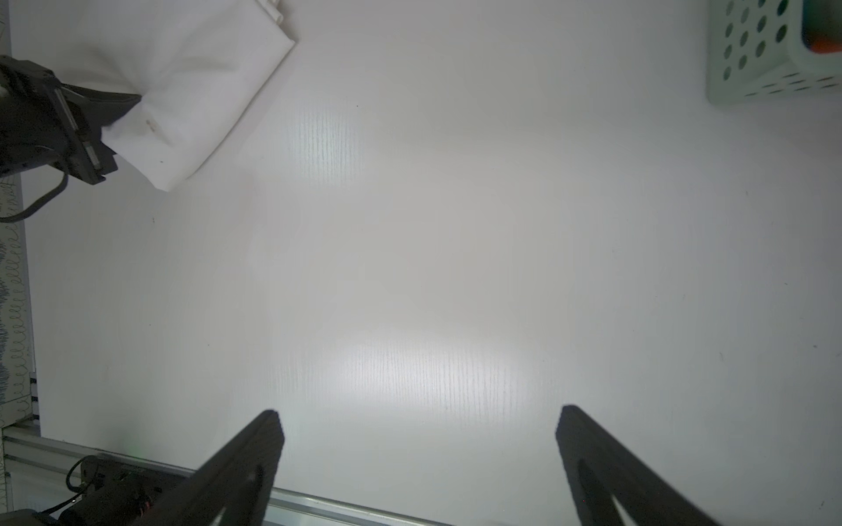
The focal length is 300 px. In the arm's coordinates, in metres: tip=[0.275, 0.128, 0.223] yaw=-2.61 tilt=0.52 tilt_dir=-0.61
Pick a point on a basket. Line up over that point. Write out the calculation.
Basket: at (751, 55)
Where the gripper would land: (467, 313)
Offset right in the picture ~ 0.197 m
Offset up in the picture ~ 0.183 m
Picture right, in the arm's axes = (cos(yaw), sin(yaw)) = (cos(-2.61), sin(-2.61)) = (-0.862, -0.507)
Picture up, in the arm's axes = (-sin(yaw), cos(yaw)) = (0.507, -0.862)
Move = offset right * picture right + offset up * picture up = 0.197 * (-0.862, -0.507) + 0.183 * (0.507, -0.862) = (-0.077, -0.258) m
Goal = tip + move = (0.275, 0.128) + (-0.077, -0.258) = (0.198, -0.130) m
Length of the move = sqrt((-0.077)**2 + (-0.258)**2) = 0.269 m
Lined up to begin with (within 0.02 m)? 0.269 >= 0.02, so no
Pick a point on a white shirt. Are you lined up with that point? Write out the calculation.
White shirt: at (196, 82)
Where the gripper would land: (467, 313)
Offset right in the picture ~ -0.322 m
Offset up in the picture ~ 0.250 m
Picture right, in the arm's axes = (cos(yaw), sin(yaw)) = (cos(-2.61), sin(-2.61)) = (-0.862, -0.507)
Picture up, in the arm's axes = (-sin(yaw), cos(yaw)) = (0.507, -0.862)
Move = offset right * picture right + offset up * picture up = -0.322 * (-0.862, -0.507) + 0.250 * (0.507, -0.862) = (0.404, -0.052) m
Goal = tip + move = (0.275, 0.128) + (0.404, -0.052) = (0.679, 0.076) m
Length of the move = sqrt(0.404**2 + (-0.052)**2) = 0.407 m
Lined up (within 0.02 m)? 0.407 >= 0.02, so no
